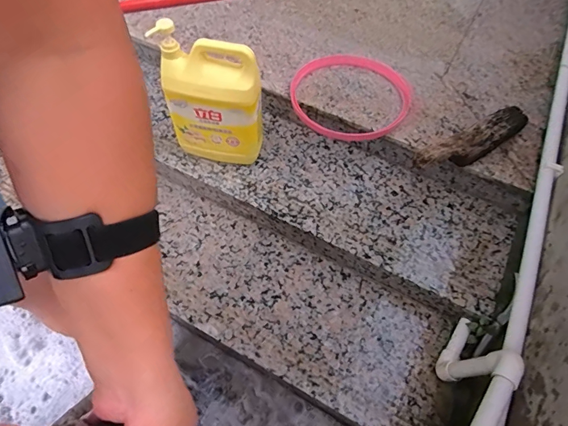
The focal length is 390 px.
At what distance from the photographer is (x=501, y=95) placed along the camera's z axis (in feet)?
2.734

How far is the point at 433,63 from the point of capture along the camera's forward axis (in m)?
0.892

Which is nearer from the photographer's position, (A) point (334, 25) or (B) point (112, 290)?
(B) point (112, 290)

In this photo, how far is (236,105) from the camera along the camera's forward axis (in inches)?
27.64

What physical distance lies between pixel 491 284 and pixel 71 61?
0.715m

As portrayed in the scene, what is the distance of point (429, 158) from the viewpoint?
2.224ft

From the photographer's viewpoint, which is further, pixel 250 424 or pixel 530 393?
pixel 250 424

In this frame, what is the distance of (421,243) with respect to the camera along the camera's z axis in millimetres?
744

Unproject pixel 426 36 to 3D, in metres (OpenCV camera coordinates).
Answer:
(0.349, -0.432, 0.967)

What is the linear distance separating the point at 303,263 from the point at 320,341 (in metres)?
0.158

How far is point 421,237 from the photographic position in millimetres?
750

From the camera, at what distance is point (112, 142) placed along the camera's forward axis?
8.71 inches

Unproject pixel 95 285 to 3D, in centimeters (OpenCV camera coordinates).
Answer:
(-11.4, 4.4, 23.8)

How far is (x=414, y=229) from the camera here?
0.759 meters

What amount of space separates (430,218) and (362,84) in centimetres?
33.2

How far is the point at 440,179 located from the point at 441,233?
12.1cm

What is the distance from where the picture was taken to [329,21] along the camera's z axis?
0.998 m

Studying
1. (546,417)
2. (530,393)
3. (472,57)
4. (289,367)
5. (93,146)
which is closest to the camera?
(93,146)

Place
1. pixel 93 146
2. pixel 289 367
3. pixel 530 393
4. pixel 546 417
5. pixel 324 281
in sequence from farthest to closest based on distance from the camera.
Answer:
pixel 324 281 → pixel 289 367 → pixel 530 393 → pixel 546 417 → pixel 93 146

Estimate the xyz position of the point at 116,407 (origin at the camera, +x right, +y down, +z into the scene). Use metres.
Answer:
(-0.111, 0.129, 0.262)

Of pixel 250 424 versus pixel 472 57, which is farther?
pixel 472 57

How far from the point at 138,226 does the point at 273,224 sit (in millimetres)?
576

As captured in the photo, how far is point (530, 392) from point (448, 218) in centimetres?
34.3
